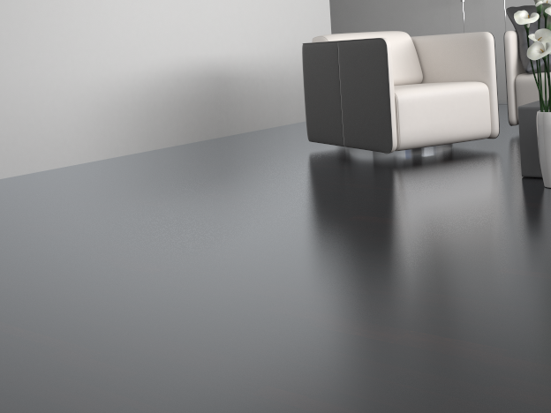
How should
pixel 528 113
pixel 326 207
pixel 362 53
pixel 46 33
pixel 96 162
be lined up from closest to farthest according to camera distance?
pixel 326 207 → pixel 528 113 → pixel 362 53 → pixel 46 33 → pixel 96 162

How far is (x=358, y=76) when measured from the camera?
424cm

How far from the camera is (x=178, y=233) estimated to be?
9.24 ft

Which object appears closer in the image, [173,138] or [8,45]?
[8,45]

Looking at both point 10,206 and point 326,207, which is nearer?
point 326,207

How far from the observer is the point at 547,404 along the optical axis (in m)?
1.42

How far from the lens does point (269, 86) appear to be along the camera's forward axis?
6.24m

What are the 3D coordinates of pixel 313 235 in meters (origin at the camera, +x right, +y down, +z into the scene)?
(0.13, 0.09, 2.68)

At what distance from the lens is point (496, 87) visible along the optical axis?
4375 mm

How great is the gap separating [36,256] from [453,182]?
182 cm

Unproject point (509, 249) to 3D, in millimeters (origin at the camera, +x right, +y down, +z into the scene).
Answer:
(689, 121, 2374)

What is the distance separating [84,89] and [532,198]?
9.33ft

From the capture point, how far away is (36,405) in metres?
1.52

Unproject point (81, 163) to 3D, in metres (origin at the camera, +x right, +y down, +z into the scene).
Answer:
(-1.20, -0.26, 4.81)

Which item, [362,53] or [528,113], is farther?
[362,53]

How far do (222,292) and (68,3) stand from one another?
308 cm

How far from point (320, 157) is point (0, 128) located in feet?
5.96

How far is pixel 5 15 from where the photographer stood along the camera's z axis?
426 centimetres

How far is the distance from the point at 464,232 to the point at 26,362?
1460 millimetres

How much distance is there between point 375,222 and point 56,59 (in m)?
2.60

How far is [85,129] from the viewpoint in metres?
4.80

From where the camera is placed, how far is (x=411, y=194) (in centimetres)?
326

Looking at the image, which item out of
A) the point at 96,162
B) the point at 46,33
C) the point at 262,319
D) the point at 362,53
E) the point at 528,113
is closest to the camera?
the point at 262,319
